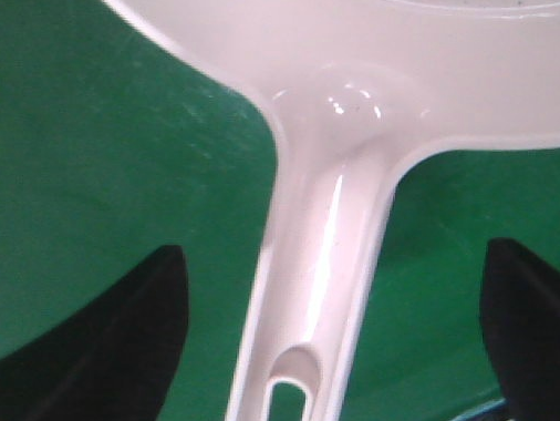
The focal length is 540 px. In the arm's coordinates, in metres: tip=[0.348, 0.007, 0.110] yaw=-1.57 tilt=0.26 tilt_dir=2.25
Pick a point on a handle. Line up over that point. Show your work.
Handle: pixel (319, 266)
Spot straight below the gripper: (349, 228)
Offset right in the picture ≈ -0.008 m
Offset up in the picture ≈ -0.012 m
Picture right, in the arm's axes = (cos(yaw), sin(yaw)) = (cos(-1.57), sin(-1.57)) = (0.001, -1.000)
Picture up, in the arm's axes = (-sin(yaw), cos(yaw)) = (1.000, 0.001)
Move = offset right × picture right + offset up × picture up = -0.008 × (0.001, -1.000) + (-0.012) × (1.000, 0.001) = (-0.012, 0.008) m
New position = tip + move = (0.348, 0.007) + (-0.012, 0.008) = (0.336, 0.015) m
Length of the move = √((-0.012)² + 0.008²) = 0.014 m
Lined up already (within 0.02 m)? 0.014 < 0.02, so yes
